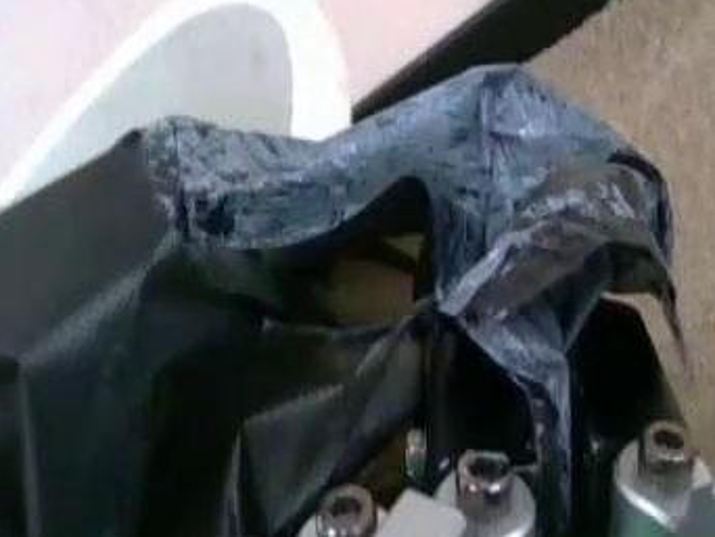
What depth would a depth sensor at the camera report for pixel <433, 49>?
about 0.571 metres

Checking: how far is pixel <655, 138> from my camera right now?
about 0.439 metres

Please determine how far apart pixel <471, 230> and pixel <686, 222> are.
about 0.343 metres

